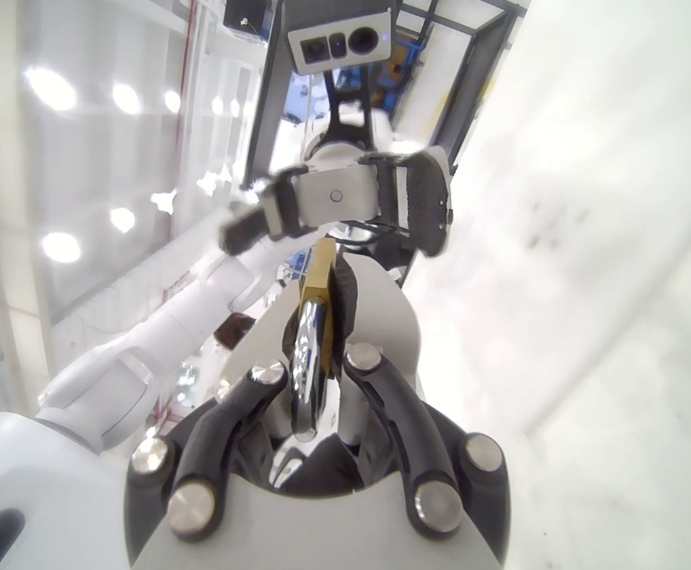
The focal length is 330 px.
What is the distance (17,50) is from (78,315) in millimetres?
2926

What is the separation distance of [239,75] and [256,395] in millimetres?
6277

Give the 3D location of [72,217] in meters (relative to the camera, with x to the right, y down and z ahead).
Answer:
(-3.238, -0.799, 3.617)

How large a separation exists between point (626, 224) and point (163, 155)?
227.81 inches

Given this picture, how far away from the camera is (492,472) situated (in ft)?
0.226

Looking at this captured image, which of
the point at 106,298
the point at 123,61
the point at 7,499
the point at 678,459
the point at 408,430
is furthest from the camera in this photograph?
the point at 106,298

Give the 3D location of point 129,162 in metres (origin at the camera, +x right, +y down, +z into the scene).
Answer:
(-2.924, -1.656, 4.215)

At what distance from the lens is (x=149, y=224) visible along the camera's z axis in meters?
4.964

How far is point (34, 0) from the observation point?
253.4cm

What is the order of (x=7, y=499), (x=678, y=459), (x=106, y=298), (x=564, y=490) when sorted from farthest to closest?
(x=106, y=298) > (x=7, y=499) > (x=564, y=490) > (x=678, y=459)

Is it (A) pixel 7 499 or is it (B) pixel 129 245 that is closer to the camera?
(A) pixel 7 499

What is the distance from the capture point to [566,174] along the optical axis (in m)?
0.266

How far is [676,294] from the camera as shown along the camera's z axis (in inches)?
6.32

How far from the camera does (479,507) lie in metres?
0.064

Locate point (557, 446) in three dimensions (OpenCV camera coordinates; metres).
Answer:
(0.131, 0.100, 0.201)

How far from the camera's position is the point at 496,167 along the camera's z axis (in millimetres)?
392

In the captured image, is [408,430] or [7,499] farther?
[7,499]

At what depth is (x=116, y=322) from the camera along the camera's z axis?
4.515 meters

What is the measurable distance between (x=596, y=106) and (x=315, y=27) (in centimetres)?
22.0

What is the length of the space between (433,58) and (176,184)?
423.2 cm

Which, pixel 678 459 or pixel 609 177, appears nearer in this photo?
pixel 678 459

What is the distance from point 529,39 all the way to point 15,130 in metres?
4.058

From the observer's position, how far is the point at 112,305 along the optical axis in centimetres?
440.3
